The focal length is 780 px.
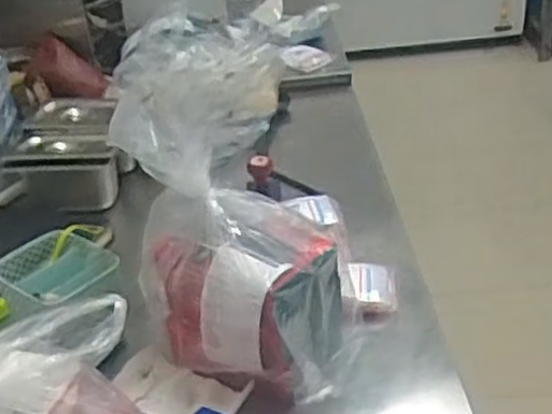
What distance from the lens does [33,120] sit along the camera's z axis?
1273 millimetres

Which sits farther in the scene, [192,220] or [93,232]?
[93,232]

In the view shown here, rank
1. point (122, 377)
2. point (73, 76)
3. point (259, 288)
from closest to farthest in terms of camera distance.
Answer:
point (259, 288) < point (122, 377) < point (73, 76)

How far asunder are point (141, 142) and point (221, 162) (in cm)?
38.0

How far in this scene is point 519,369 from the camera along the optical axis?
6.195 ft

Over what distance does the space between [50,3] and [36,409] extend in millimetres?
991

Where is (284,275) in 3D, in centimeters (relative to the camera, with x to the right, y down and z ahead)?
(0.8, 6.9, 78.4)

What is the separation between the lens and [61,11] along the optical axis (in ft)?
4.876

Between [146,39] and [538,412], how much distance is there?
3.947 ft

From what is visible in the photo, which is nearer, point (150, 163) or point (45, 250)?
point (150, 163)

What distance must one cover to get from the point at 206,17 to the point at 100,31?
18.28 inches

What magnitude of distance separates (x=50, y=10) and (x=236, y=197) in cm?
84.7

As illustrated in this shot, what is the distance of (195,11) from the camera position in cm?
150.9

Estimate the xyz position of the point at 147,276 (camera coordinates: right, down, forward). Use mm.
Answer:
(-146, 79, 888)

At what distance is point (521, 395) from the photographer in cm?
184.5

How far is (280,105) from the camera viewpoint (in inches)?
53.19

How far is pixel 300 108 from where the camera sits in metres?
1.433

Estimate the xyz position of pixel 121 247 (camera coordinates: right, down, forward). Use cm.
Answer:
(-25.1, 6.6, 126.2)

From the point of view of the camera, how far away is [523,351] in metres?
1.935

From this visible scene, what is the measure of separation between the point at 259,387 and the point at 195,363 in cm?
10.0

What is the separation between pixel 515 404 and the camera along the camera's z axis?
1.820 metres

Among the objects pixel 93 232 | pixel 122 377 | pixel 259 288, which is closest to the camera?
pixel 259 288
